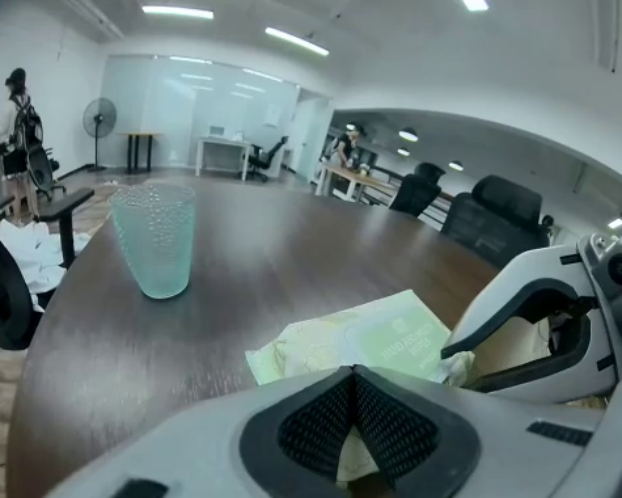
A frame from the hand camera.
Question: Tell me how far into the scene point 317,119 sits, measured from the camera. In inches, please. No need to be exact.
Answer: Around 193 inches.

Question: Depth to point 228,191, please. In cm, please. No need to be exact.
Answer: Around 54 centimeters.

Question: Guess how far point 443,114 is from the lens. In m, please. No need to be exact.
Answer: Around 2.27 meters.

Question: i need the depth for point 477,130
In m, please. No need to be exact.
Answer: Around 2.89 meters.

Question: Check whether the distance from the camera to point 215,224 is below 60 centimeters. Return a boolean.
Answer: True

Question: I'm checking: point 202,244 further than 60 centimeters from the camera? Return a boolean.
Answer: False

